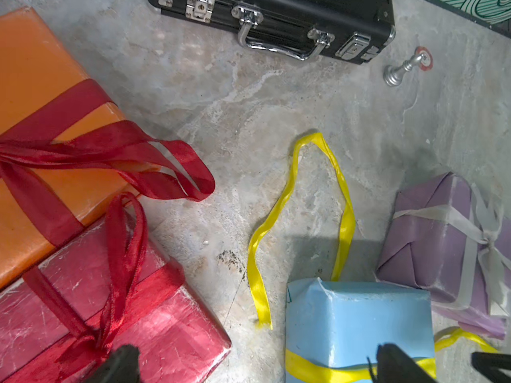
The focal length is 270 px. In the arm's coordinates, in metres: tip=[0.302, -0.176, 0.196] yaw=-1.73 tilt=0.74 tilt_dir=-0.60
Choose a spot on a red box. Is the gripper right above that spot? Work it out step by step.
Red box: at (180, 337)
Where the gripper would land: (201, 302)
Gap right in the picture ≈ -0.014 m
Gap up in the picture ≈ -0.021 m
Picture right, in the arm's axes = (cos(yaw), sin(yaw)) = (cos(-1.73), sin(-1.73)) = (-0.159, -0.987)
Picture up, in the arm's axes = (-sin(yaw), cos(yaw)) = (0.987, -0.159)
Move = gap right * picture right + gap up * picture up = -0.014 * (-0.159, -0.987) + (-0.021) * (0.987, -0.159) = (-0.019, 0.017) m
Target = tip + move = (0.302, -0.176) + (-0.019, 0.017) = (0.283, -0.159) m
Length of the move = sqrt((-0.019)^2 + 0.017^2) = 0.025 m
Lined up (within 0.02 m)? 0.025 >= 0.02, so no
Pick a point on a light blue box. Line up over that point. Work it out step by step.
Light blue box: at (342, 317)
Where the gripper would land: (201, 302)
Gap right in the picture ≈ 0.122 m
Gap up in the picture ≈ -0.018 m
Picture right, in the arm's axes = (cos(yaw), sin(yaw)) = (cos(-1.73), sin(-1.73)) = (-0.159, -0.987)
Picture up, in the arm's axes = (-sin(yaw), cos(yaw)) = (0.987, -0.159)
Move = gap right * picture right + gap up * picture up = 0.122 * (-0.159, -0.987) + (-0.018) * (0.987, -0.159) = (-0.037, -0.118) m
Target = tip + move = (0.302, -0.176) + (-0.037, -0.118) = (0.265, -0.294) m
Length of the move = sqrt((-0.037)^2 + (-0.118)^2) = 0.124 m
Lined up before the move (within 0.02 m)? 0.124 >= 0.02, so no
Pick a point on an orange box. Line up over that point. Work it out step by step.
Orange box: at (2, 66)
Where the gripper would land: (201, 302)
Gap right in the picture ≈ -0.135 m
Gap up in the picture ≈ 0.146 m
Picture right, in the arm's axes = (cos(yaw), sin(yaw)) = (cos(-1.73), sin(-1.73)) = (-0.159, -0.987)
Picture up, in the arm's axes = (-sin(yaw), cos(yaw)) = (0.987, -0.159)
Move = gap right * picture right + gap up * picture up = -0.135 * (-0.159, -0.987) + 0.146 * (0.987, -0.159) = (0.166, 0.110) m
Target = tip + move = (0.302, -0.176) + (0.166, 0.110) = (0.468, -0.066) m
Length of the move = sqrt(0.166^2 + 0.110^2) = 0.199 m
Lined up before the move (within 0.02 m)? 0.199 >= 0.02, so no
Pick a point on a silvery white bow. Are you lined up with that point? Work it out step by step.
Silvery white bow: at (480, 227)
Where the gripper would land: (201, 302)
Gap right in the picture ≈ 0.333 m
Gap up in the picture ≈ 0.063 m
Picture right, in the arm's axes = (cos(yaw), sin(yaw)) = (cos(-1.73), sin(-1.73)) = (-0.159, -0.987)
Picture up, in the arm's axes = (-sin(yaw), cos(yaw)) = (0.987, -0.159)
Move = gap right * picture right + gap up * picture up = 0.333 * (-0.159, -0.987) + 0.063 * (0.987, -0.159) = (0.009, -0.339) m
Target = tip + move = (0.302, -0.176) + (0.009, -0.339) = (0.311, -0.515) m
Length of the move = sqrt(0.009^2 + (-0.339)^2) = 0.339 m
Lined up (within 0.02 m)? 0.339 >= 0.02, so no
